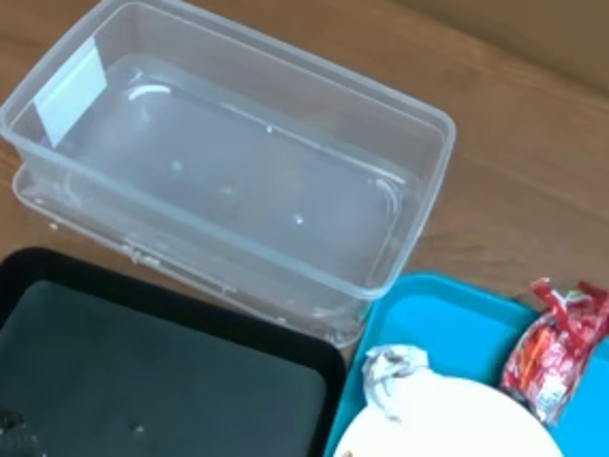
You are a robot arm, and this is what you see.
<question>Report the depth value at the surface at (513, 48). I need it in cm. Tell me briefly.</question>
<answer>About 75.5 cm from the camera.</answer>
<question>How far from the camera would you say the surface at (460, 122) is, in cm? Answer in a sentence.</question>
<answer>Its depth is about 69.9 cm.</answer>
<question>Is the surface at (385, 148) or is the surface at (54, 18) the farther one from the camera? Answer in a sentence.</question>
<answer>It would be the surface at (54, 18).</answer>
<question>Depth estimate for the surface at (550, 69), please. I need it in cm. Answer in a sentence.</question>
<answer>It's about 75.3 cm away.</answer>
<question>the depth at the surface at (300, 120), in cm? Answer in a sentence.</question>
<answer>That's 64.6 cm.</answer>
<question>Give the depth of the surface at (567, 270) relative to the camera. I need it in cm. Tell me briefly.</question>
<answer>Around 62.3 cm.</answer>
